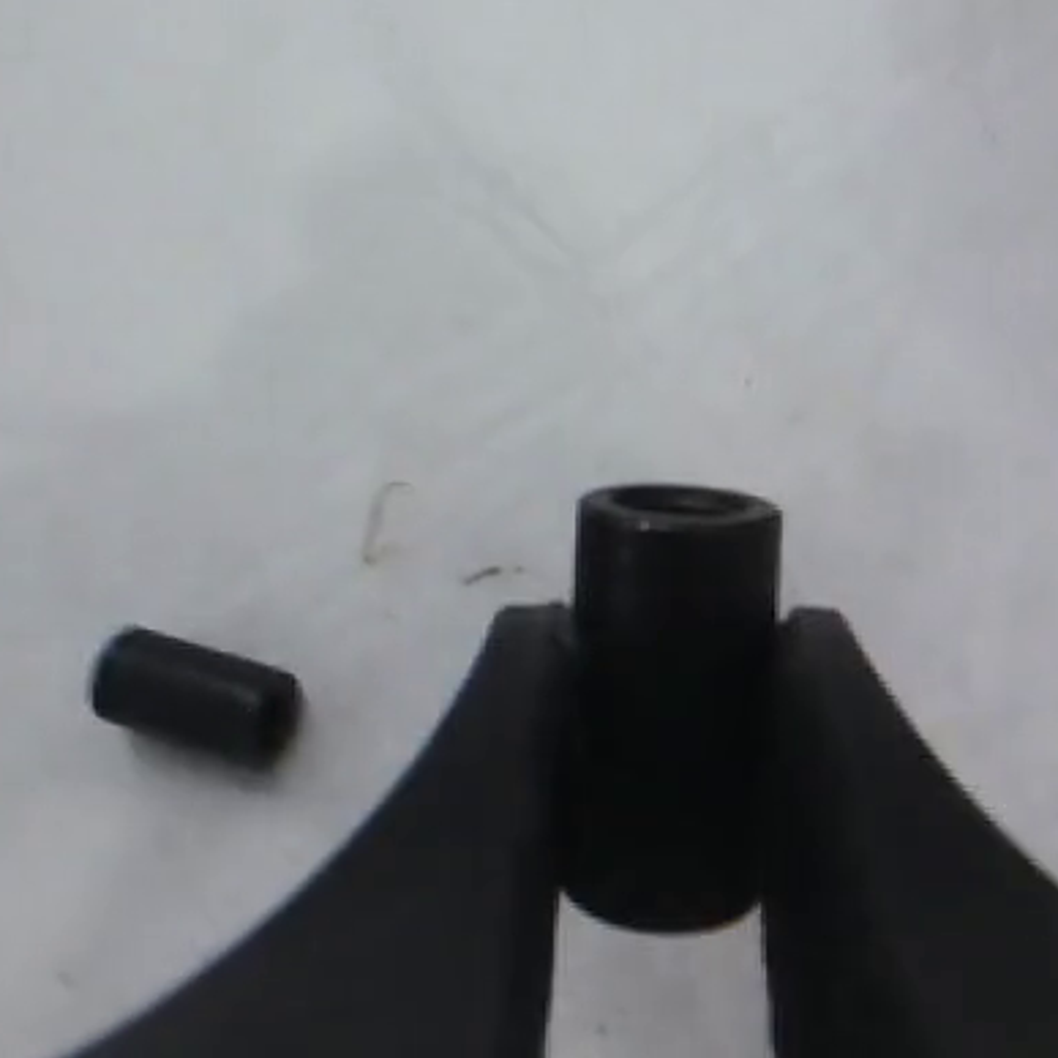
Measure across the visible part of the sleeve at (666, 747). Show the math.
True size ≈ 3.8 cm
Edges: (655, 932), (682, 485)
Apparent size = sqrt((682 - 655)^2 + (932 - 485)^2) = 448 px
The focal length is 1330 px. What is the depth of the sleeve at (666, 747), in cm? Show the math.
Distance from the camera = focal length * true size / apparent size = 1330 * 3.8 / 448 = 11.3 cm
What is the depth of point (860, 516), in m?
0.23
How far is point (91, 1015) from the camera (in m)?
0.23
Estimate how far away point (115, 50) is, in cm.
28.0
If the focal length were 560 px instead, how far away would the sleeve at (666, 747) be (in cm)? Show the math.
Distance from the camera = focal length * true size / apparent size = 560 * 3.8 / 448 = 4.8 cm
